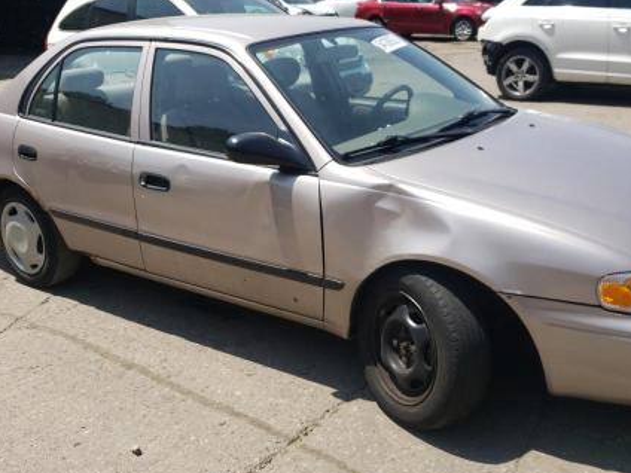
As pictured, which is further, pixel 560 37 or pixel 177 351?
pixel 560 37

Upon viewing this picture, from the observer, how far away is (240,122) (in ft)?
12.1

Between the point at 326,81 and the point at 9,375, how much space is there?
6.87ft

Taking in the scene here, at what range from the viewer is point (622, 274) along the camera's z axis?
2704mm

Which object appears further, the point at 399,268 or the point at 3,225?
the point at 3,225

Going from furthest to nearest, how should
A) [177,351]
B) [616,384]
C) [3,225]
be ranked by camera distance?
[3,225] → [177,351] → [616,384]

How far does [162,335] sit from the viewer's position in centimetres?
428

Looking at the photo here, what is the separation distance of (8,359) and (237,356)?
118 centimetres

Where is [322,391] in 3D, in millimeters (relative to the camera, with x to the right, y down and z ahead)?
(31, 701, 3618)

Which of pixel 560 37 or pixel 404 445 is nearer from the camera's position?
pixel 404 445

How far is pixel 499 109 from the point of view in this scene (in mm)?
4193

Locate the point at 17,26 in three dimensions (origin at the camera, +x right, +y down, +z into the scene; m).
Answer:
(-8.71, -6.16, 23.81)

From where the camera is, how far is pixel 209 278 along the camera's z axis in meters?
3.89

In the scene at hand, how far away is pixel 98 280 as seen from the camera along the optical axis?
513cm

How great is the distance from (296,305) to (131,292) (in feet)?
5.54

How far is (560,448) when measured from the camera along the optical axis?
121 inches

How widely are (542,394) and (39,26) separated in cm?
2235

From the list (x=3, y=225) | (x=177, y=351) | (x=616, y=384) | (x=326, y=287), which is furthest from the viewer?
(x=3, y=225)

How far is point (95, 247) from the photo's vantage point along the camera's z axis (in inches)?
175

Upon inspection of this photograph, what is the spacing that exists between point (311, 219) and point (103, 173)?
1.37 m

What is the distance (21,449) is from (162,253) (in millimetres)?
1150

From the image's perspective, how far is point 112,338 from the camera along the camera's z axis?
14.1ft

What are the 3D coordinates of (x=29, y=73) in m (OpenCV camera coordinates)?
(-1.69, -0.96, 4.80)
